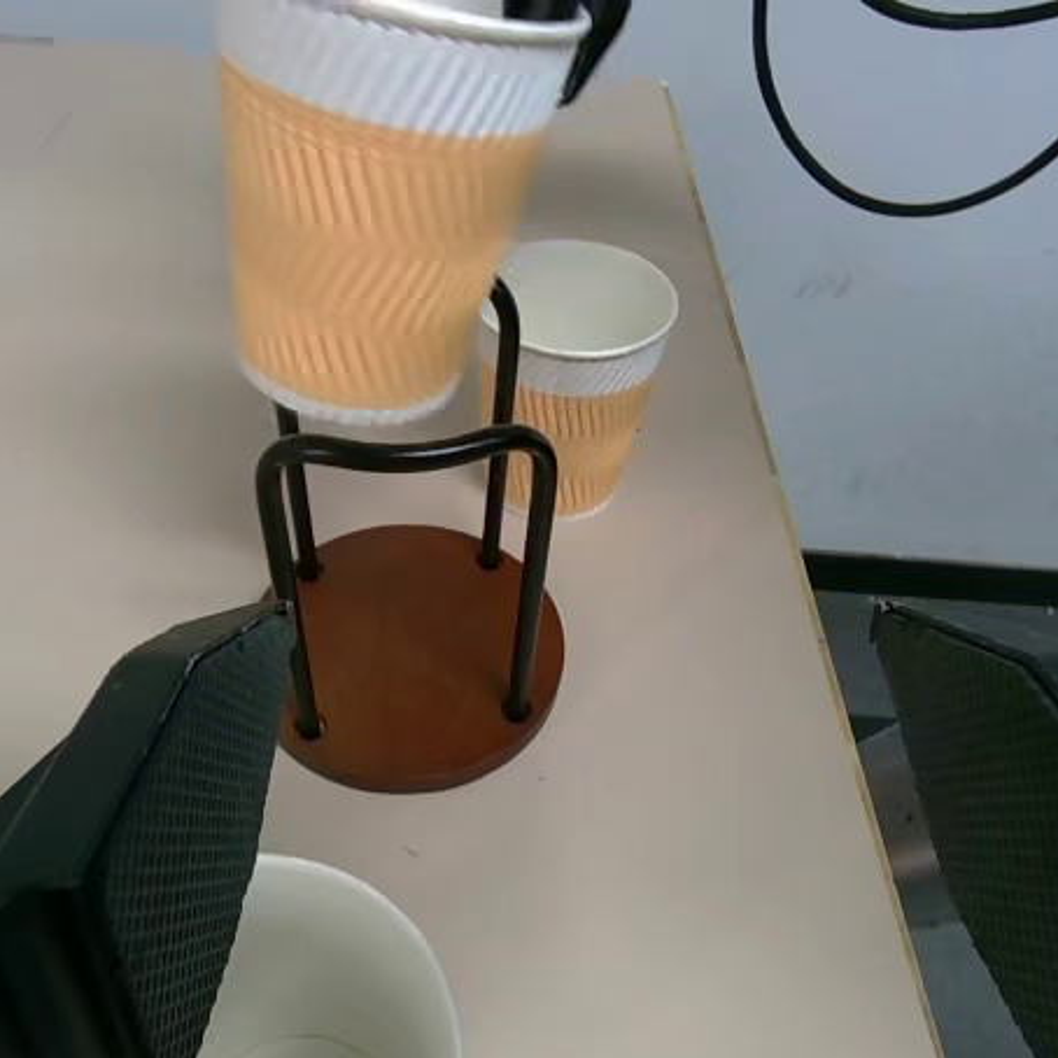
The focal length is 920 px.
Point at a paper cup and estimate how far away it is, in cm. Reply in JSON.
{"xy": [600, 313], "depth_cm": 34.4}
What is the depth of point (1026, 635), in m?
0.084
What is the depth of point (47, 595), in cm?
31.6
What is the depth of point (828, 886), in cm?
26.8
